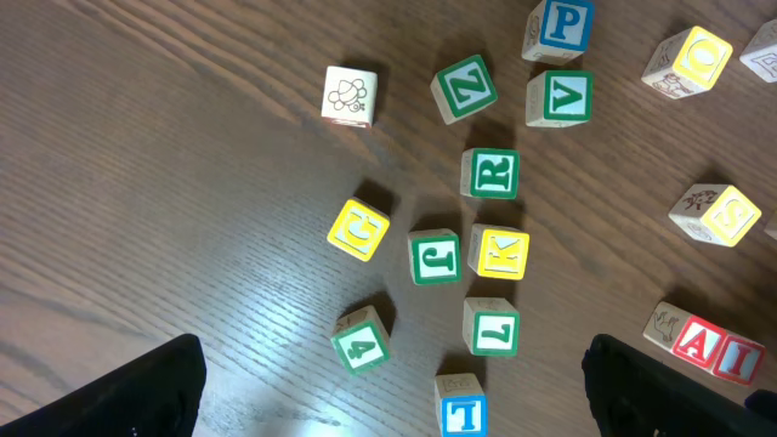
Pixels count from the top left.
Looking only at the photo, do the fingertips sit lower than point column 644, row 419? no
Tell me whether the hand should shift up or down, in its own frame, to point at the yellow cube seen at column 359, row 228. down
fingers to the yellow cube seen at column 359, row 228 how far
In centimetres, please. roughly 15.4 centimetres
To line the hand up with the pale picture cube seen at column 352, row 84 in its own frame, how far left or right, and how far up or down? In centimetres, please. left by 2.3 centimetres / up by 4.1 centimetres
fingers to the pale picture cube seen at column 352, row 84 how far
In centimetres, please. roughly 18.3 centimetres
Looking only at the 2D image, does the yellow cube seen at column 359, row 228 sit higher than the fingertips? yes
